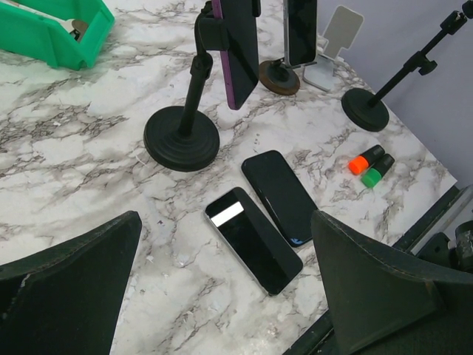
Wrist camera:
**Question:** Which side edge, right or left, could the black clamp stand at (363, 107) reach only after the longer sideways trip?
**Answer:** left

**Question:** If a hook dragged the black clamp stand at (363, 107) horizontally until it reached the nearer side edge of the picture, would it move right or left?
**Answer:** right

